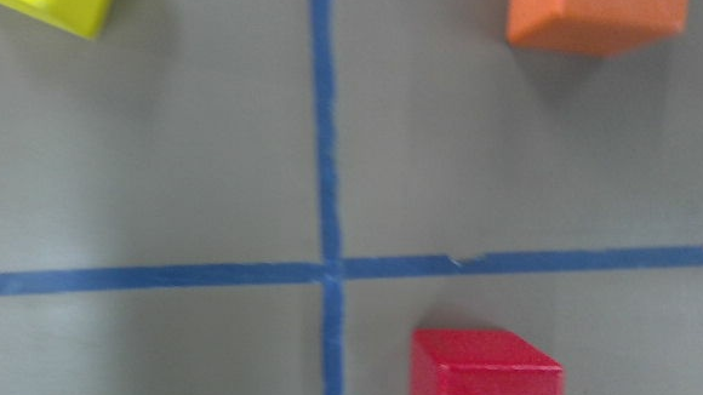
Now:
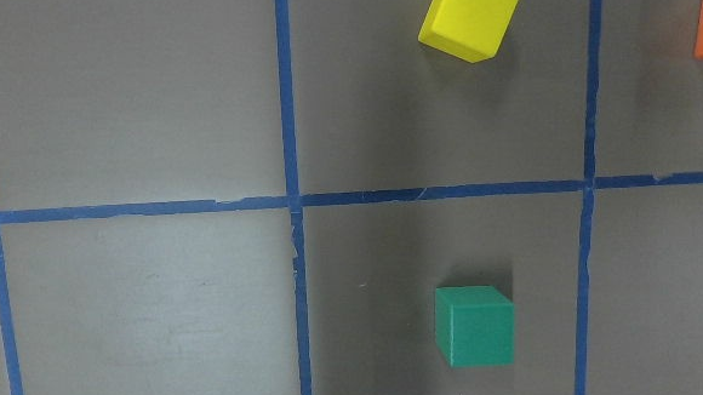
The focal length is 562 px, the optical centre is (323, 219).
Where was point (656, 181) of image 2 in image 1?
[456, 266]
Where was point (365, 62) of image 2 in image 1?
out of view
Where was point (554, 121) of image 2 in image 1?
[256, 154]
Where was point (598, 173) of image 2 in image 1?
[347, 252]
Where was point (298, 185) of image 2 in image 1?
out of view
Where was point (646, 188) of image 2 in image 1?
[437, 279]
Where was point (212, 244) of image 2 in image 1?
out of view
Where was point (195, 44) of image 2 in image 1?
out of view
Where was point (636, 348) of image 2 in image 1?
out of view
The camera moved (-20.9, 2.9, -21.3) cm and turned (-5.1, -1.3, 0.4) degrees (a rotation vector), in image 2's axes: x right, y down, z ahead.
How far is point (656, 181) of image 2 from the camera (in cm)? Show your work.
In image 1: (456, 266)
Lens distortion: small
Corrected for the turn = (456, 266) rotated by (5.1, 1.3, -0.4) degrees = (469, 215)
Shift in x = 469 - 656 = -187 px
Pixels from centre = 469 - 323 = 146 px
Depth = (focal length × move right - pixels from centre × move ahead) / shift = (562 × (-20.9) - 146 × (-21.3)) / (-187) = (-11745.8 - (-3109.8)) / (-187) = -8636 / (-187) = 46.2 cm
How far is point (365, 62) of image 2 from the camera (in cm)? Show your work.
In image 1: out of view, so can't triangulate
Depth ≈ 43.5 cm
